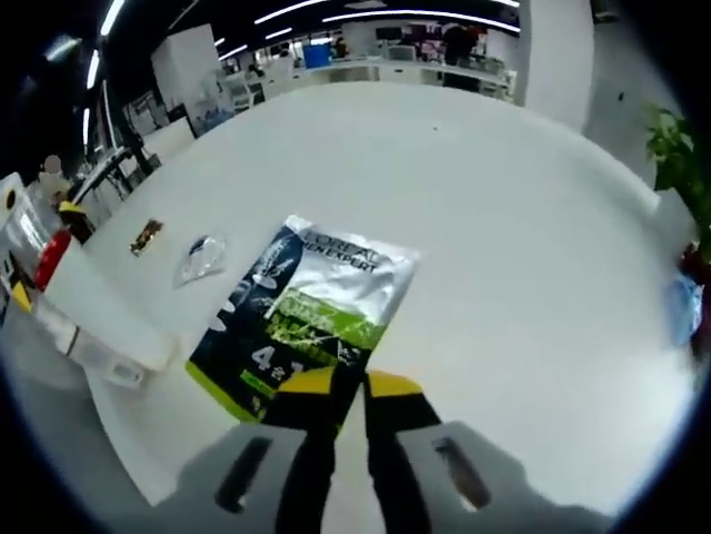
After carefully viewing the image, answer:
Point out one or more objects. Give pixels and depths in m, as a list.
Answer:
- white counter (500, 223): 0.183 m
- green-black foil sachet (306, 317): 0.146 m

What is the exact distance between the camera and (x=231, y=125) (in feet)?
1.761

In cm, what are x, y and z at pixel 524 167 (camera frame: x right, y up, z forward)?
(24.6, 14.1, 24.6)

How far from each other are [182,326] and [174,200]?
260 millimetres

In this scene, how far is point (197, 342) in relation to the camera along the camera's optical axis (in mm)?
142

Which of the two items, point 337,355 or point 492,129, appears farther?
point 492,129

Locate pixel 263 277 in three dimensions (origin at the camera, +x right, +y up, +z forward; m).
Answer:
(-0.068, -0.009, 0.170)

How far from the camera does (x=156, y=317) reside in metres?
0.158

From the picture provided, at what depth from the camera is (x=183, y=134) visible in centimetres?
136.7

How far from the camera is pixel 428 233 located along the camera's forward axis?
18.4cm

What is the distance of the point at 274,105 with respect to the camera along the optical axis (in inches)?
23.74

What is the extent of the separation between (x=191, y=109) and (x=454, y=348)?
4.731 meters

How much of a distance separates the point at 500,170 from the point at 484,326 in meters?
0.221

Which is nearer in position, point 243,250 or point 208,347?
point 208,347

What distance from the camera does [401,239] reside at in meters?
0.182

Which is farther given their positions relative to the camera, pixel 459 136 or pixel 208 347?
pixel 459 136

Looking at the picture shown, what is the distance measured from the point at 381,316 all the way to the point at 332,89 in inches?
32.72

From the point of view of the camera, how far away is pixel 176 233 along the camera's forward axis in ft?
0.763
